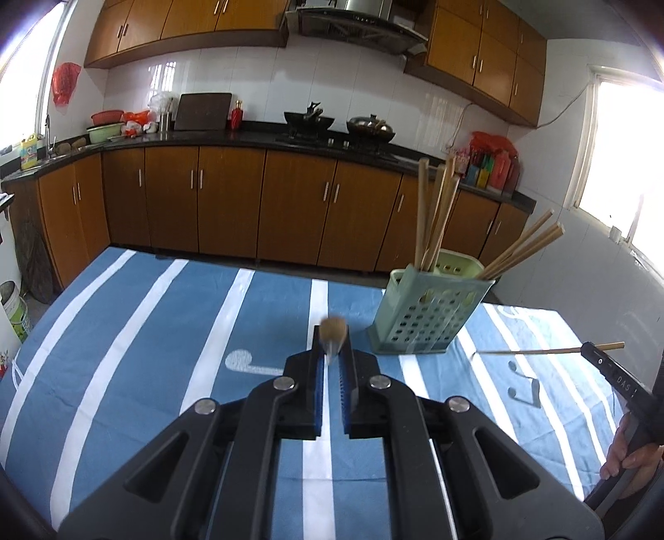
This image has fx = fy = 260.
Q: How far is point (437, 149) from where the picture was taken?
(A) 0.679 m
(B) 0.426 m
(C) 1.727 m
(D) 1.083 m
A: (C)
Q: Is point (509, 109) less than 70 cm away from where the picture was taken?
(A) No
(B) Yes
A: (A)
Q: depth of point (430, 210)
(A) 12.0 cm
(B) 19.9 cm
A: (B)
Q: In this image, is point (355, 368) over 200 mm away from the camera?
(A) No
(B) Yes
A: (A)
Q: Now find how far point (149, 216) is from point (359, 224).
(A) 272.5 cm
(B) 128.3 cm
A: (B)
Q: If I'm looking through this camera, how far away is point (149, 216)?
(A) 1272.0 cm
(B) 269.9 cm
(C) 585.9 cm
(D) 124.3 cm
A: (D)
